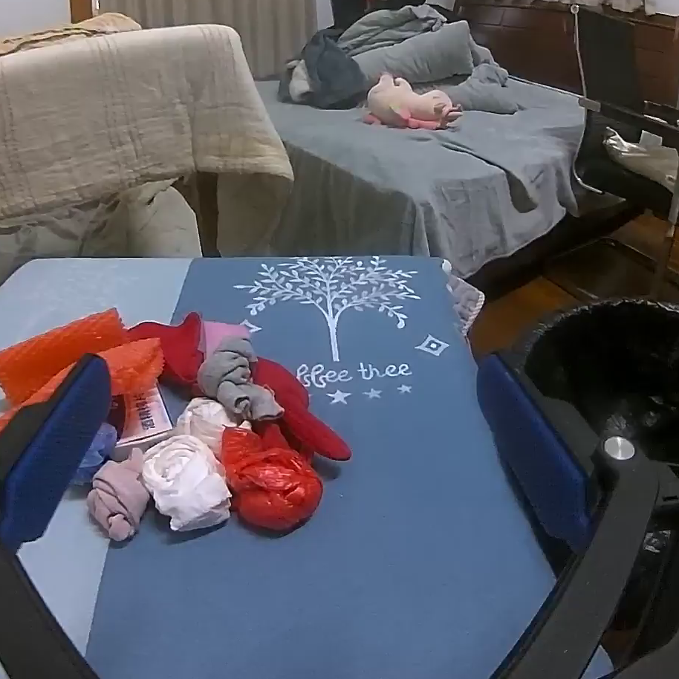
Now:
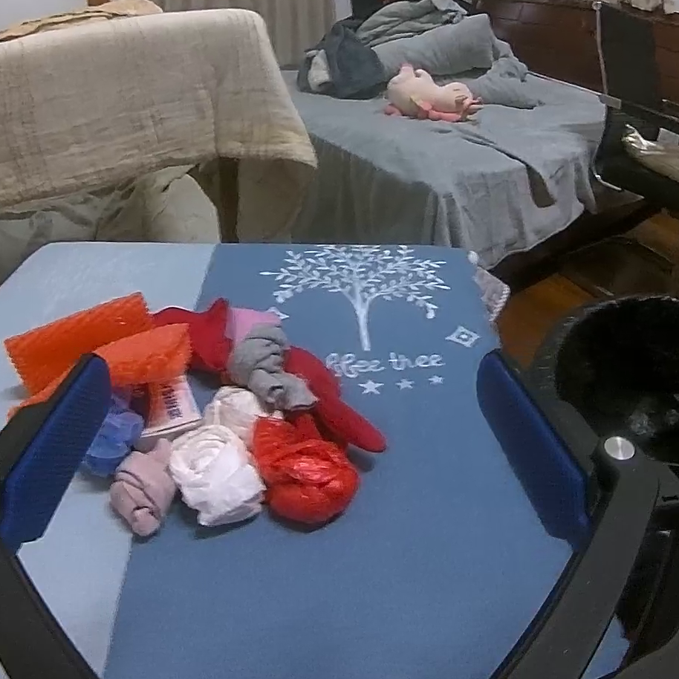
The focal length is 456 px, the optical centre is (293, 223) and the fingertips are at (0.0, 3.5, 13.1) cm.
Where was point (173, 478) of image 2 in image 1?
[145, 485]
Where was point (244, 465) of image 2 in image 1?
[212, 473]
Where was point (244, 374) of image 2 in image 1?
[213, 386]
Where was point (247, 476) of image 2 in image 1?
[214, 484]
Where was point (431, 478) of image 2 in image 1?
[397, 485]
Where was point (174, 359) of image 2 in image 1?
[145, 373]
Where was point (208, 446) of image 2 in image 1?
[178, 455]
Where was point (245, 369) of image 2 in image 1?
[213, 381]
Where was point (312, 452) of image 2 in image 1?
[276, 461]
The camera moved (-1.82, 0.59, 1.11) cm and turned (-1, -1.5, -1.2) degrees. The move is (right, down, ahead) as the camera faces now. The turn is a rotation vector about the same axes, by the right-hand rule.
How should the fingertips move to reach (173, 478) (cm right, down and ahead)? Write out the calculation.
Match in image 1: (145, 485)
Lens distortion: too large to triangulate
Estimated depth ≈ 25.1 cm
Right of the camera ≈ -7.7 cm
Down from the camera ≈ 16.3 cm
Offset = (right, down, depth) − fingertips = (-7.7, 16.3, 25.1) − (0.0, 3.5, 13.1) = (-7.7, 12.8, 12.0) cm
Between the fingers? no
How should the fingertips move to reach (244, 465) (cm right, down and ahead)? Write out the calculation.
Match in image 1: (212, 473)
Lens distortion: too large to triangulate
Estimated depth ≈ 25.0 cm
Right of the camera ≈ -3.0 cm
Down from the camera ≈ 14.8 cm
Offset = (right, down, depth) − fingertips = (-3.0, 14.8, 25.0) − (0.0, 3.5, 13.1) = (-3.0, 11.3, 11.9) cm
Between the fingers? no
